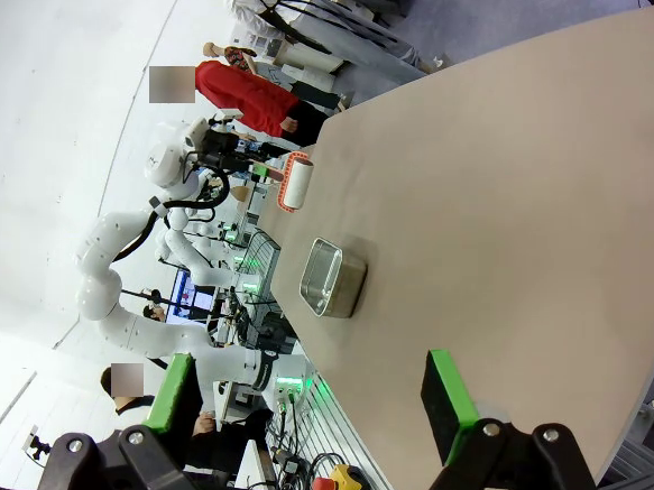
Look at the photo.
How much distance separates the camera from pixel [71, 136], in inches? 156.0 inches
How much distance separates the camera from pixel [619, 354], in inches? 9.8 inches
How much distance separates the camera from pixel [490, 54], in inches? 20.3 inches
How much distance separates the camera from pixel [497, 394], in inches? 14.0 inches
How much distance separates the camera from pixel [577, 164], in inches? 13.4 inches
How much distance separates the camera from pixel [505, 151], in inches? 17.7 inches
